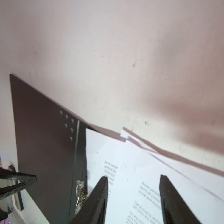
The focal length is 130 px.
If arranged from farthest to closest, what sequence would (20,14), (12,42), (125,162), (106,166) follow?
1. (12,42)
2. (20,14)
3. (106,166)
4. (125,162)

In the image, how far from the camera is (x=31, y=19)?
22.8 cm

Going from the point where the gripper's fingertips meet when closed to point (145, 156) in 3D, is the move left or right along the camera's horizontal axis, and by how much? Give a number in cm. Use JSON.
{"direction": "right", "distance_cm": 2.2}

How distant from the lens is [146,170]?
0.439 ft

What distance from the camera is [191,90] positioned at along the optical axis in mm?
93

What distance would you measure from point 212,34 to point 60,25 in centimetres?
18.4

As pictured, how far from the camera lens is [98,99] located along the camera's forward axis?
161 mm

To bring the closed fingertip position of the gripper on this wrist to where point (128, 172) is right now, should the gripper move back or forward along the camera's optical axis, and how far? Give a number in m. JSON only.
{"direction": "forward", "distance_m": 0.058}

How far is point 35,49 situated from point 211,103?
0.882 ft

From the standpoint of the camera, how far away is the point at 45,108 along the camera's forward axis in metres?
0.25

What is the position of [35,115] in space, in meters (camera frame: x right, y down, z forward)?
(-0.152, 0.006, 0.283)

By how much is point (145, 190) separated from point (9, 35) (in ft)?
1.21

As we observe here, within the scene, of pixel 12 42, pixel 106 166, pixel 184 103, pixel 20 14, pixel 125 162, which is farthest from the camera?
pixel 12 42

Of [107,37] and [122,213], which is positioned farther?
[122,213]

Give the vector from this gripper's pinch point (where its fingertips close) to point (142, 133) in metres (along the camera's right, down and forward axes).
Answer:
(0.018, -0.029, 0.036)

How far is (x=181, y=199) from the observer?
64 mm

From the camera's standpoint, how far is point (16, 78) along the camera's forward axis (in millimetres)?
305

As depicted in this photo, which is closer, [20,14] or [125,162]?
[125,162]

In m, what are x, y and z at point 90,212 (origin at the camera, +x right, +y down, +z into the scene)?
(-0.010, 0.047, 0.065)

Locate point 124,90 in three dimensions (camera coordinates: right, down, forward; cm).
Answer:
(1.4, -2.2, 13.5)

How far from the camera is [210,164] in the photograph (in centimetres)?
9.3

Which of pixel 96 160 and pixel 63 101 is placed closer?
pixel 96 160

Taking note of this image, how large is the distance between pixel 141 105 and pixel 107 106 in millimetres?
45

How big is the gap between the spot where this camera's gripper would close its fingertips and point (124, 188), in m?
0.08

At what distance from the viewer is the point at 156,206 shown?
13.3 cm

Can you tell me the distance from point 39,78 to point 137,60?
0.637 feet

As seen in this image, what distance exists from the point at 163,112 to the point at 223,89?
48mm
